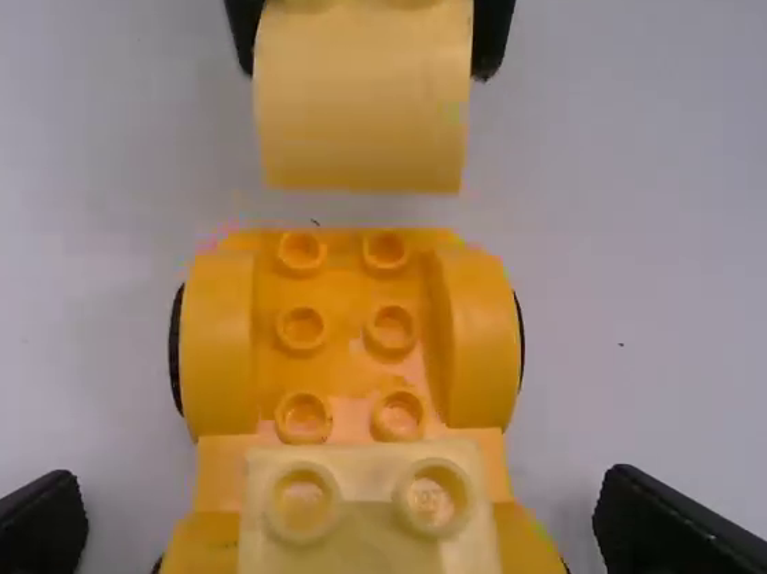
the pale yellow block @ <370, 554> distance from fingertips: 31 millimetres
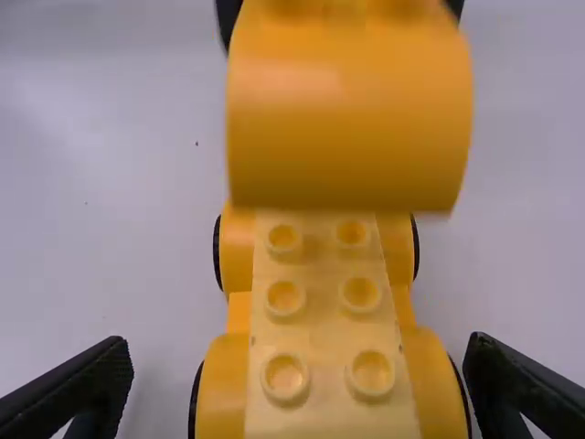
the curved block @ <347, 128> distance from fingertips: 68 millimetres
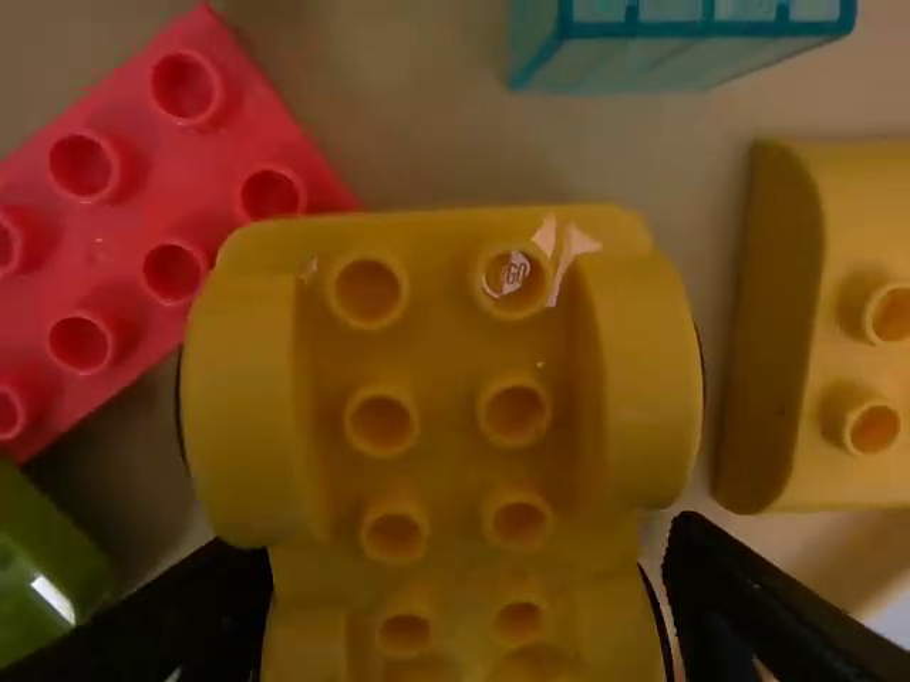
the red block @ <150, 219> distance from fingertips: 70 millimetres
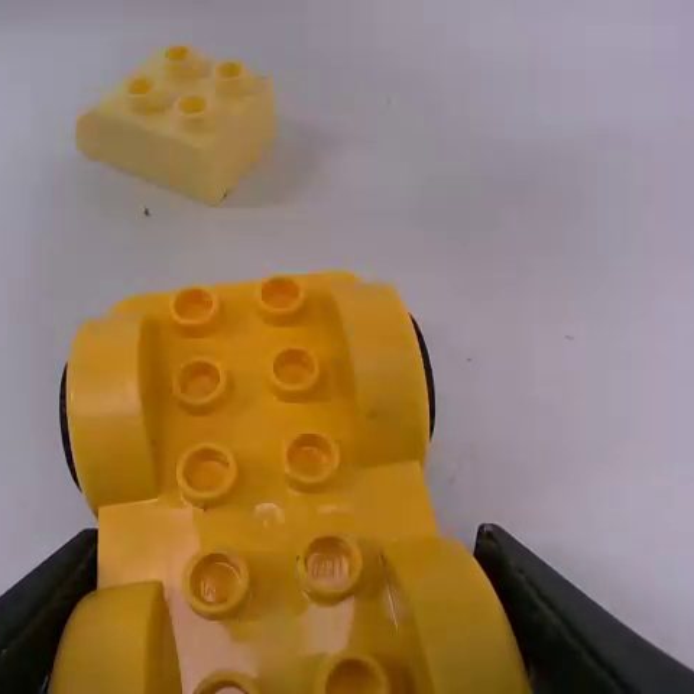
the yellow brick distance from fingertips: 109 millimetres
